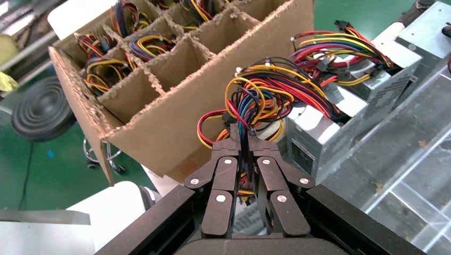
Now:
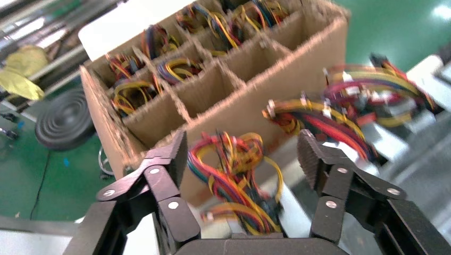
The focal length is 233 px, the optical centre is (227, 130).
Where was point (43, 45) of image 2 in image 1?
[10, 32]
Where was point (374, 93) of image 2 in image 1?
[336, 56]
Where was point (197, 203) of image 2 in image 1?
[179, 175]
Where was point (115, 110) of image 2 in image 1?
[89, 89]
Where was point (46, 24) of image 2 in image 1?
[10, 9]
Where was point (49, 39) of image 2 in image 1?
[17, 25]
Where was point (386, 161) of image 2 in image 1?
[348, 119]
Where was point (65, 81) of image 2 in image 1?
[40, 70]
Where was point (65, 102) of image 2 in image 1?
[41, 91]
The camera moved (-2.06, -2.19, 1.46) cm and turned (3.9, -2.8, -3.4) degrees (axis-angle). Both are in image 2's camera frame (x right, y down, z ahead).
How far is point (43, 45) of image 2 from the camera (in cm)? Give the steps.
In image 1: (10, 32)
Lens distortion: small
Corrected for the turn = (10, 32) rotated by (-3.9, 2.8, 3.4) degrees = (41, 42)
Shift in y = 42 - 45 = -3 px, too small to triangulate
Depth by eye ≈ 157.5 cm
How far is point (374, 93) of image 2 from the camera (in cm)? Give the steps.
In image 1: (336, 56)
Lens distortion: small
Corrected for the turn = (336, 56) rotated by (-3.9, 2.8, 3.4) degrees = (352, 78)
Shift in x = 352 - 374 = -22 px
Pixels from centre = 352 - 227 = 125 px
Depth = (focal length * move right - pixels from centre * move ahead) / shift = (233 * (-2.06) - 125 * 1.46) / (-22) = (-479.98 - 182.5) / (-22) = -662.48 / (-22) = 30.1 cm
